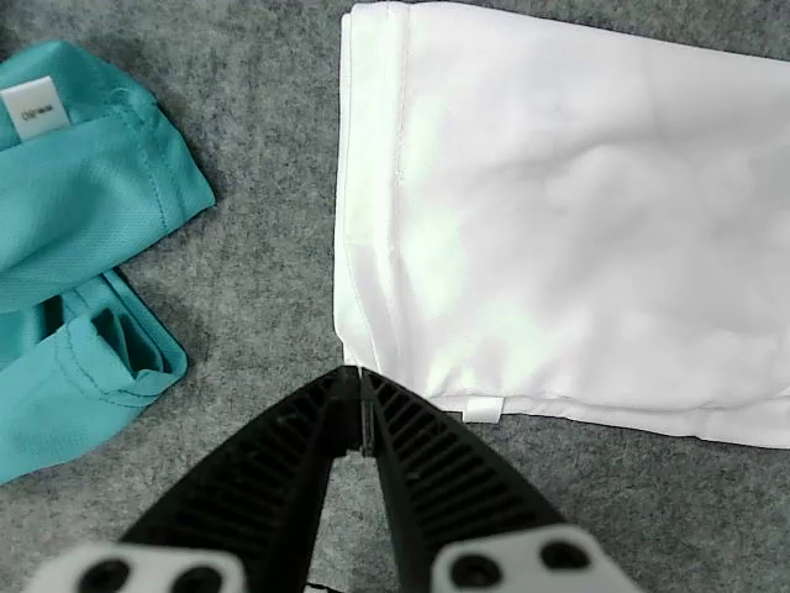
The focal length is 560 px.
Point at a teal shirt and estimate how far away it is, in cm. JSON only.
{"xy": [87, 185], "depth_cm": 17.8}
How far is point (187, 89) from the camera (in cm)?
19.9
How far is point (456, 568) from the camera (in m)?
0.07
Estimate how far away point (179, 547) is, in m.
0.08
